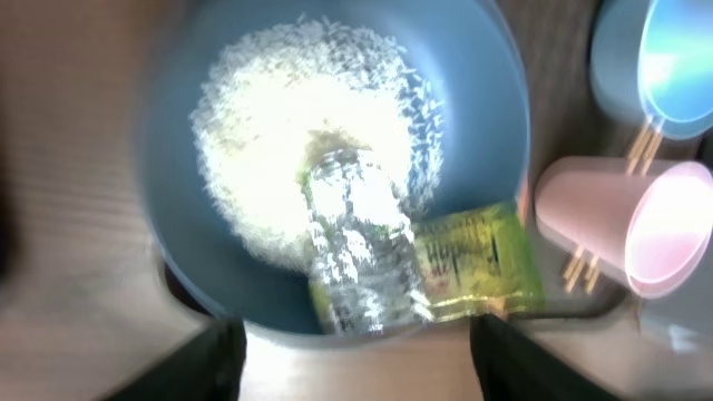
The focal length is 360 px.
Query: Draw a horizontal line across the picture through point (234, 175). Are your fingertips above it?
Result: No.
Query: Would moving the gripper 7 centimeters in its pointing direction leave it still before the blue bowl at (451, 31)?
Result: Yes.
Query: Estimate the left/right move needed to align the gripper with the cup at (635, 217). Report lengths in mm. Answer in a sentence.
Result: Relative to the jaws, the side-to-side position of the cup at (635, 217) is 159 millimeters right.
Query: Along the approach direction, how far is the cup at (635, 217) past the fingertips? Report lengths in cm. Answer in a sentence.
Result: Only counting the approach direction, the cup at (635, 217) is forward of the fingertip plane by 11.0 centimeters.
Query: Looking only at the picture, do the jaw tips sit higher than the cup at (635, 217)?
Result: No.
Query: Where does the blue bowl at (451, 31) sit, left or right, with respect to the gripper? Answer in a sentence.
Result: From the hand's current position, the blue bowl at (451, 31) is to the right.
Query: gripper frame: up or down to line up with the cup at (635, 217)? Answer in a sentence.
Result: To aim directly at the cup at (635, 217), the end effector must shift, in its own frame, down.
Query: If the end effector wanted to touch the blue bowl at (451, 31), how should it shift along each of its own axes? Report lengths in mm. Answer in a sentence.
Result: In the end effector's own frame, reaching the blue bowl at (451, 31) takes a move of 55 millimeters right, 68 millimeters up and 165 millimeters forward.
